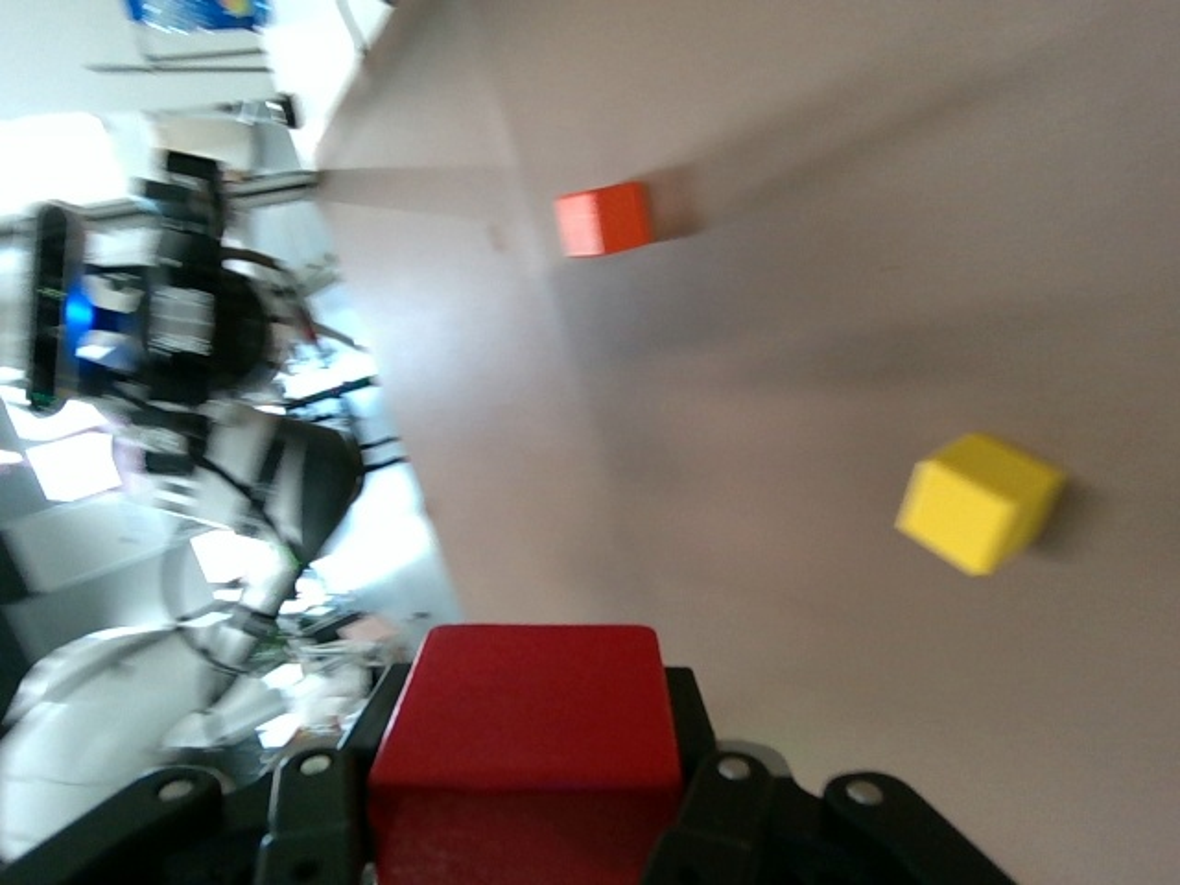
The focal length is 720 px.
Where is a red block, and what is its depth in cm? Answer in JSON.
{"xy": [519, 729], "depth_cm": 12.0}
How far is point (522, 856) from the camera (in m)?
0.112
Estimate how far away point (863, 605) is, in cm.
50.6
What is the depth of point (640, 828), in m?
0.112
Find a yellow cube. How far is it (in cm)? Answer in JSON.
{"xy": [978, 504], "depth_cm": 35.0}
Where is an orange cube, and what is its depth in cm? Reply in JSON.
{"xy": [603, 220], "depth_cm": 54.6}
